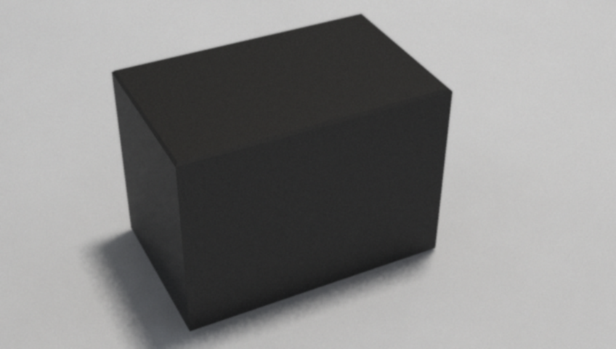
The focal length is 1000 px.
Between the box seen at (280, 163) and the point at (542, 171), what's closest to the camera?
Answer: The box seen at (280, 163).
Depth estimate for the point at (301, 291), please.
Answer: 11.0 inches.
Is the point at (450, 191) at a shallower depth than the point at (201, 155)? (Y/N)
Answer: N.
